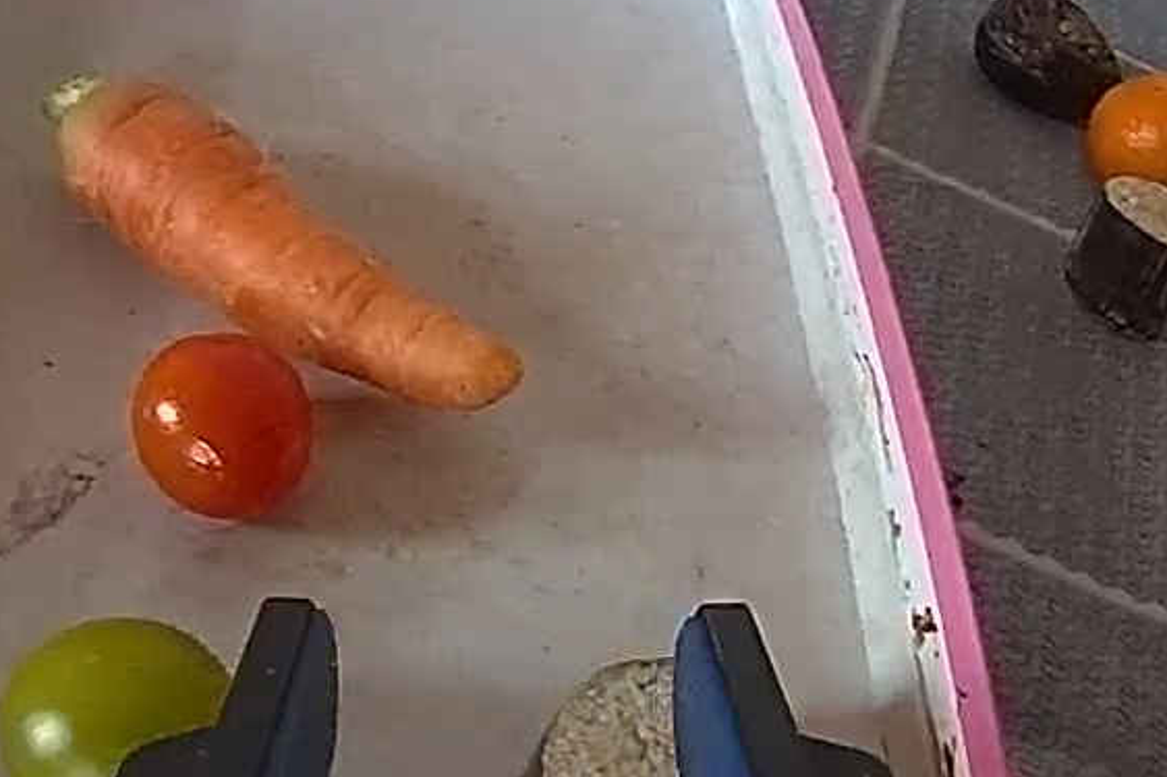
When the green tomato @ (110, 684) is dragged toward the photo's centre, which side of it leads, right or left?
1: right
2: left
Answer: 1
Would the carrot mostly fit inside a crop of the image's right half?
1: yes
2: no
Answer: 2
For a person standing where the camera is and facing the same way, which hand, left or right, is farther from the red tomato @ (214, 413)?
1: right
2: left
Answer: 1
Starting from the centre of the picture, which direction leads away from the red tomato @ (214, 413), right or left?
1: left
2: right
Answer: 2
